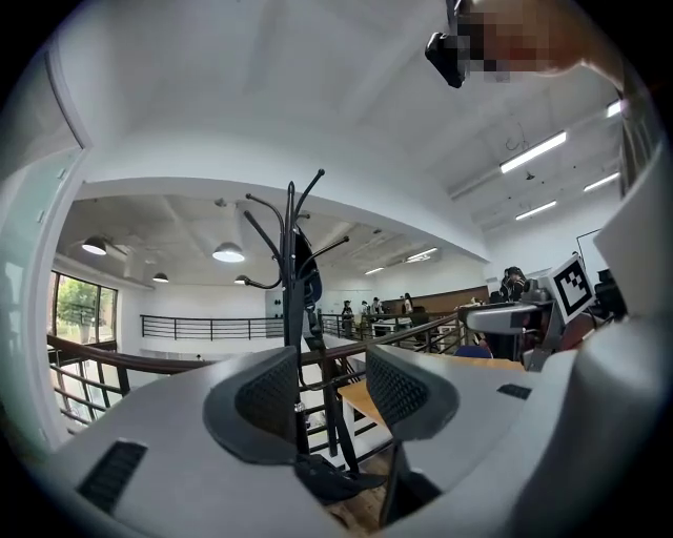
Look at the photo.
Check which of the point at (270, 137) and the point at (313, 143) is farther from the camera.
The point at (313, 143).
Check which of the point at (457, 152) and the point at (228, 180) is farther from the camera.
The point at (457, 152).
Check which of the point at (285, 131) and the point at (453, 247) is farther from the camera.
The point at (453, 247).
